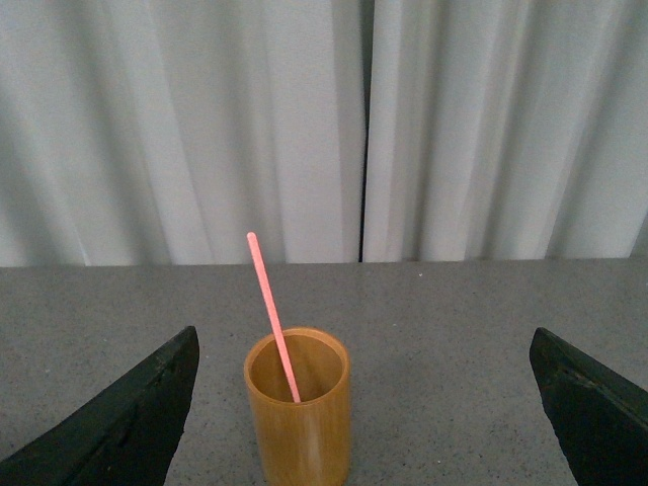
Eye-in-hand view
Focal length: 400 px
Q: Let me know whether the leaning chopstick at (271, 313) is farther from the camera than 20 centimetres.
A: Yes
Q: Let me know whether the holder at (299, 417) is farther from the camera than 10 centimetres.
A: Yes
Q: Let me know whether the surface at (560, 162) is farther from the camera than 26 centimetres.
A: Yes
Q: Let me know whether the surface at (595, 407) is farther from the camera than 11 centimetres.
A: No
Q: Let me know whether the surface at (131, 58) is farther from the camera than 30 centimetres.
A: Yes
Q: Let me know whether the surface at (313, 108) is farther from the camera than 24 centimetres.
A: Yes
